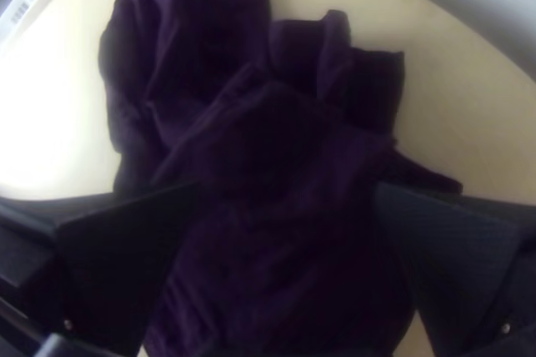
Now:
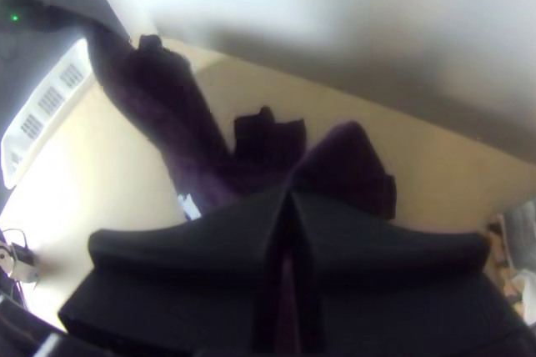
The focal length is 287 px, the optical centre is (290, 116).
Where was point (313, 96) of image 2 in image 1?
[415, 14]
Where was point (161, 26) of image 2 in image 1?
out of view
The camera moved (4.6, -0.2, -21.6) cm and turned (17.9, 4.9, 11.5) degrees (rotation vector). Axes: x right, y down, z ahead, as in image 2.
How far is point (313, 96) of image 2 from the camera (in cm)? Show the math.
Match in image 1: (415, 14)
Lens distortion: too large to triangulate
Depth ≈ 49.2 cm
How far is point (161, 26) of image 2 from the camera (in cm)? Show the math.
Match in image 1: out of view, so can't triangulate
Depth ≈ 118.1 cm
